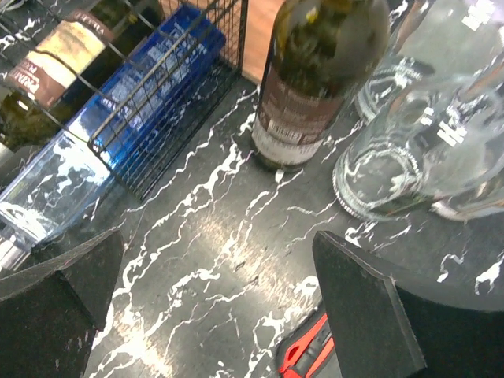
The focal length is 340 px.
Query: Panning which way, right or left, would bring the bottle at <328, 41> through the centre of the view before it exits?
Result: right
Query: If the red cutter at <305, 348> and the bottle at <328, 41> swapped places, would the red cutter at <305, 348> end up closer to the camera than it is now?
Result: yes
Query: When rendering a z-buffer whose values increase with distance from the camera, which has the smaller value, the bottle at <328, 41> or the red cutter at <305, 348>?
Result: the bottle
